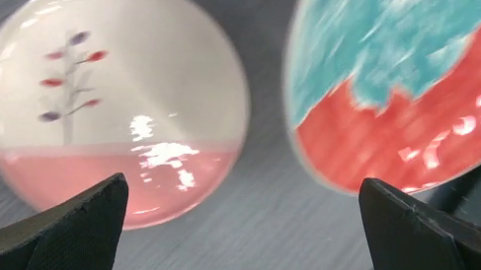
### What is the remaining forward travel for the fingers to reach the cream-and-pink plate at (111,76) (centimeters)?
16 centimeters.

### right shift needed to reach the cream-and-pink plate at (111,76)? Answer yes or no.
No.

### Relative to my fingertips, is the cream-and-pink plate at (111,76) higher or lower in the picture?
Higher.

